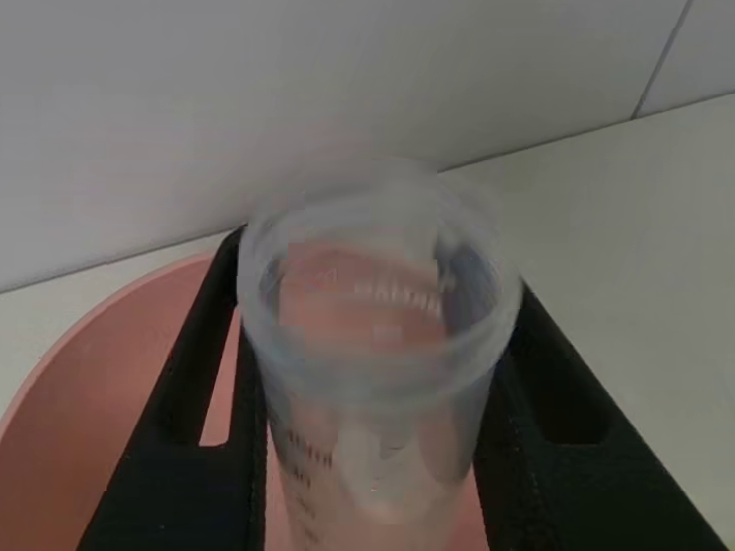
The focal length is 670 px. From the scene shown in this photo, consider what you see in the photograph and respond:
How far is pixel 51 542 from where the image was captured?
0.174m

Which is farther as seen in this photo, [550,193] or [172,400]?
[550,193]

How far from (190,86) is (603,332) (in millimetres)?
188

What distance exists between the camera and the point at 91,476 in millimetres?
194

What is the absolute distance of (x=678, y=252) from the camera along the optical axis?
306mm

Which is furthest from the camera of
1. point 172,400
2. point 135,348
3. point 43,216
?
point 43,216

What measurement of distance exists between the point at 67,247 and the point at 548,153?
0.227 meters

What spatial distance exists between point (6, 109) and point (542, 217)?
8.84 inches

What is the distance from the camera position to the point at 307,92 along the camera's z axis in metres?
0.251

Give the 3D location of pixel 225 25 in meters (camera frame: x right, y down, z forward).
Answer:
(-0.046, -0.082, 0.213)

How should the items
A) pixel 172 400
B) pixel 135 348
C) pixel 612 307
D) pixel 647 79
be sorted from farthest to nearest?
pixel 647 79, pixel 612 307, pixel 135 348, pixel 172 400

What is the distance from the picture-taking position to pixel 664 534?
68mm

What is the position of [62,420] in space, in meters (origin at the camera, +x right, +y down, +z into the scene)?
(-0.087, 0.041, 0.182)

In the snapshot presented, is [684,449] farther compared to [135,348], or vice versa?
[684,449]

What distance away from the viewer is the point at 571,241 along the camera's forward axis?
305mm

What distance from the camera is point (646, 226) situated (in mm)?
313

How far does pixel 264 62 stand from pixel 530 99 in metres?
0.134

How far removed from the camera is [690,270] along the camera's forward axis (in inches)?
11.86

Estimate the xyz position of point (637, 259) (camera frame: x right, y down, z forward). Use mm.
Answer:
(116, -7, 303)

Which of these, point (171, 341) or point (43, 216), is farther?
point (43, 216)

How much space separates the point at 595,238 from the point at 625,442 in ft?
0.794

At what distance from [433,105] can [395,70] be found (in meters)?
0.031

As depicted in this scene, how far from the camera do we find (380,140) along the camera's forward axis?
0.291 meters
